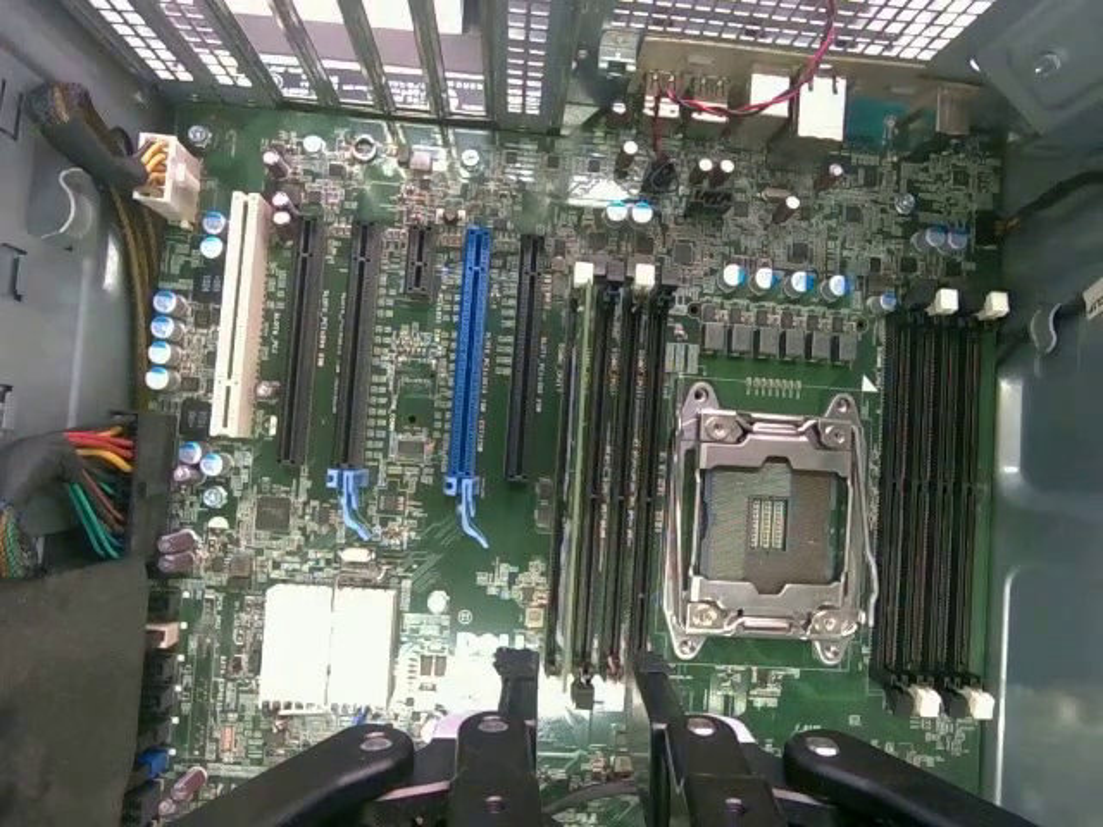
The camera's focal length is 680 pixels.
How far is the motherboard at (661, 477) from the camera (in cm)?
25.6
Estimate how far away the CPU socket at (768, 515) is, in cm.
25.3
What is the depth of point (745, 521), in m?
0.256
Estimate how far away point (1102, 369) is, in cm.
22.6
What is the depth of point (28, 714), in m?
0.167
